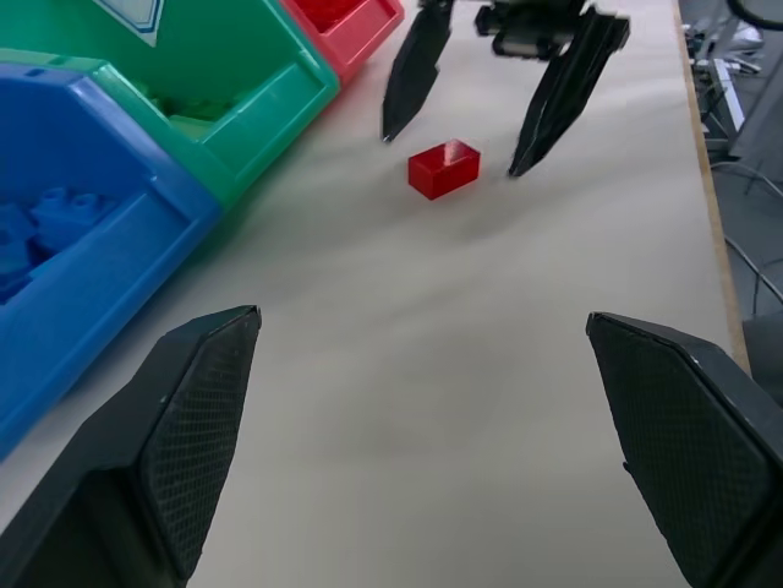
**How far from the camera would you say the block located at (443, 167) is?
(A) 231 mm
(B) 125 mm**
(A)

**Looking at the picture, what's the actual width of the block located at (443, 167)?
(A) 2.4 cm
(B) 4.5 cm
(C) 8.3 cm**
(A)

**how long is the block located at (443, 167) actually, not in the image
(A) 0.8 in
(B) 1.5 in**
(B)

